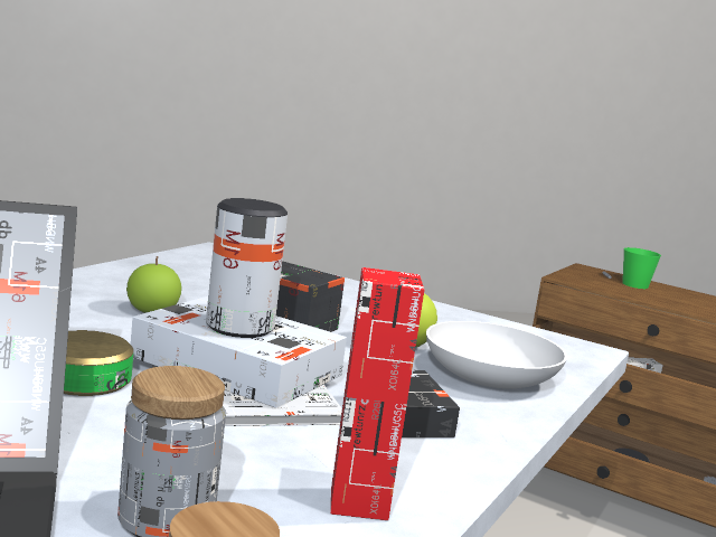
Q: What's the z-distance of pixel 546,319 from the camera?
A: The photo places pixel 546,319 at a depth of 226.1 centimeters.
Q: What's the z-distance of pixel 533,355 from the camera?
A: The photo places pixel 533,355 at a depth of 103.6 centimeters.
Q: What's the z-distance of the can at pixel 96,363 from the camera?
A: The photo places the can at pixel 96,363 at a depth of 80.0 centimeters.
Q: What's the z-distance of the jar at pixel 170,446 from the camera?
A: The photo places the jar at pixel 170,446 at a depth of 57.3 centimeters.
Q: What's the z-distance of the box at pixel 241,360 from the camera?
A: The photo places the box at pixel 241,360 at a depth of 82.2 centimeters.
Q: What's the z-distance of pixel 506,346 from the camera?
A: The photo places pixel 506,346 at a depth of 105.6 centimeters.
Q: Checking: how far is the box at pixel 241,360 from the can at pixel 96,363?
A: The Euclidean distance from the box at pixel 241,360 to the can at pixel 96,363 measures 12.5 centimeters.
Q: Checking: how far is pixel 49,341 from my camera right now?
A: Pixel 49,341 sits 67.1 centimeters from the camera.
